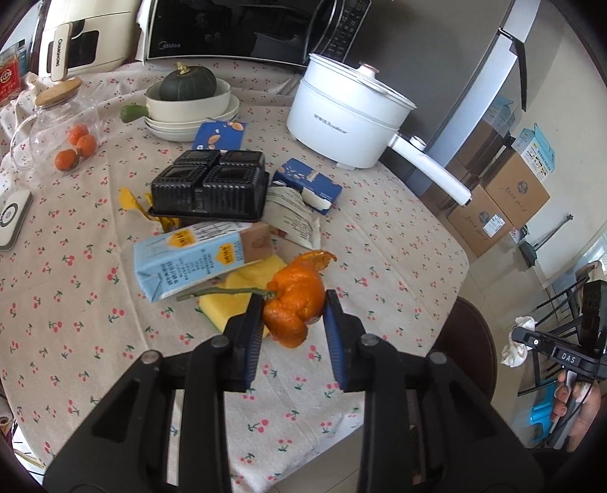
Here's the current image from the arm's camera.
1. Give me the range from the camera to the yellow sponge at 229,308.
17.9cm
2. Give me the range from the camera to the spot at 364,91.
30.6cm
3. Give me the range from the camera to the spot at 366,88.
30.0cm
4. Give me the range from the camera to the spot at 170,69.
31.6cm
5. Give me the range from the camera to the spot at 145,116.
28.6cm
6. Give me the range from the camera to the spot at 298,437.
14.4cm
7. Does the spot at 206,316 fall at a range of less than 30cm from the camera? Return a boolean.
true
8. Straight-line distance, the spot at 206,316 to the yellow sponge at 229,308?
3.5cm
